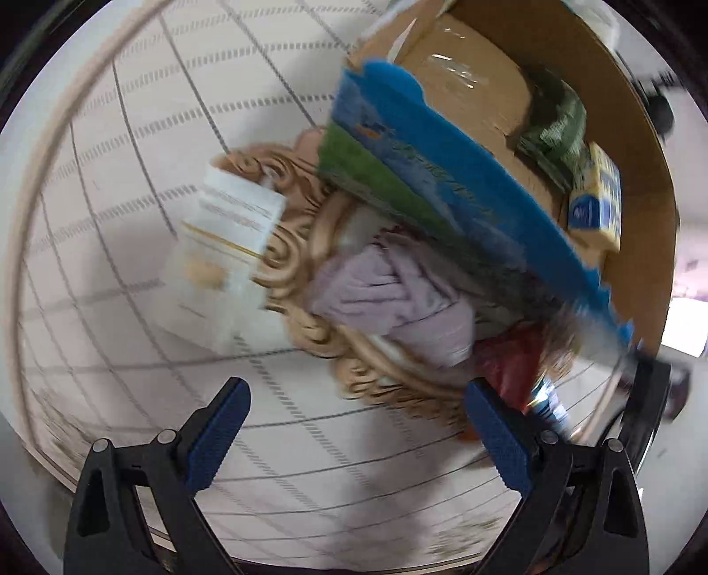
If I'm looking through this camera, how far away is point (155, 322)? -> 138mm
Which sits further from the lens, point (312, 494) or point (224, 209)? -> point (312, 494)
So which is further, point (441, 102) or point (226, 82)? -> point (441, 102)
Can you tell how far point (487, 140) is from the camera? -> 159mm
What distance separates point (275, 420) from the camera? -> 167mm
